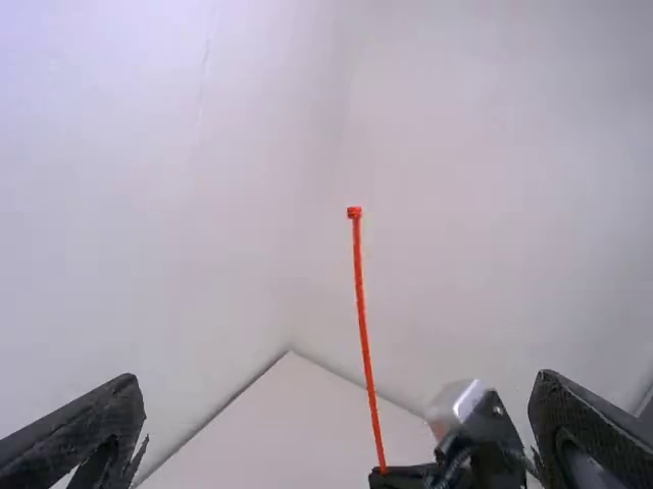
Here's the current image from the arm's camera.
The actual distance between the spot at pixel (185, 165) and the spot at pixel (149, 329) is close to 9.5 in.
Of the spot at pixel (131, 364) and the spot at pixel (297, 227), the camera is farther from the spot at pixel (297, 227).
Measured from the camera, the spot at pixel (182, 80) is 18.4 in away.
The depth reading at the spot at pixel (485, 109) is 31.6 in.
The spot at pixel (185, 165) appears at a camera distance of 20.6 in.
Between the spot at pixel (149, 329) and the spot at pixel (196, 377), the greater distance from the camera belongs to the spot at pixel (196, 377).
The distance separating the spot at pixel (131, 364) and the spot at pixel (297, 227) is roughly 17.6 in.
